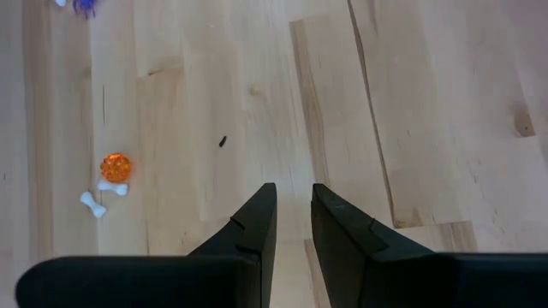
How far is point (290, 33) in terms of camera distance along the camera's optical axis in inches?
8.02

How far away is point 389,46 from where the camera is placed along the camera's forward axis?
0.186m

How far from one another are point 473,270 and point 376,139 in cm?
15.4

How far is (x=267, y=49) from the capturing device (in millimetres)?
207

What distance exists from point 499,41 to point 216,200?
0.693 feet

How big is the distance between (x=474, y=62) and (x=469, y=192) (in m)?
0.082

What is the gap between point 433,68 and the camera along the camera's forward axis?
0.584ft

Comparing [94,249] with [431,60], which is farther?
[94,249]

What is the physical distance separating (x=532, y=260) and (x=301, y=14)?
20.3 cm

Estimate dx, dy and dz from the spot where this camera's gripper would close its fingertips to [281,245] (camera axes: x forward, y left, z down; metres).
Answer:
(0.077, 0.004, 0.044)

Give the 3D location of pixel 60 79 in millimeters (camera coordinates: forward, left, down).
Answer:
(249, 191, -67)

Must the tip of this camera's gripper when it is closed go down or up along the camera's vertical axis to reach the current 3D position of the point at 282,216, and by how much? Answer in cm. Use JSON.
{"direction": "down", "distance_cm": 2.4}

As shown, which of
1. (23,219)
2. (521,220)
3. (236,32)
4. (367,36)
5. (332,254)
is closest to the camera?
(332,254)

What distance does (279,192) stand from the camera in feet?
0.628

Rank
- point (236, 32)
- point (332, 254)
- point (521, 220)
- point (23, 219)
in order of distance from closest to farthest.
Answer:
point (332, 254)
point (521, 220)
point (236, 32)
point (23, 219)

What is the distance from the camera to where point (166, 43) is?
8.97 inches

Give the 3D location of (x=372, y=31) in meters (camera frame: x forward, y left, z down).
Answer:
(0.190, -0.069, -0.083)

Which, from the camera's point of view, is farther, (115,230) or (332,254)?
(115,230)

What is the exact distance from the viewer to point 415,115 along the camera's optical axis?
177mm

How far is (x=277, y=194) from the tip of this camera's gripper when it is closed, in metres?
0.083

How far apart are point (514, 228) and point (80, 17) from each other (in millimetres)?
368

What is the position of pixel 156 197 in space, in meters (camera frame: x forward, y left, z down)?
(0.212, 0.088, 0.034)

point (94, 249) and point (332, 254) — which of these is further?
point (94, 249)

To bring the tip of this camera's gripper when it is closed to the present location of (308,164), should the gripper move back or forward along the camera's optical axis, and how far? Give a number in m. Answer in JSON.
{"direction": "forward", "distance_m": 0.080}

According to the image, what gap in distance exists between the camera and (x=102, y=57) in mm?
241

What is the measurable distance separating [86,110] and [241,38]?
0.484ft

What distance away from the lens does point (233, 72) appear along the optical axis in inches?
8.29
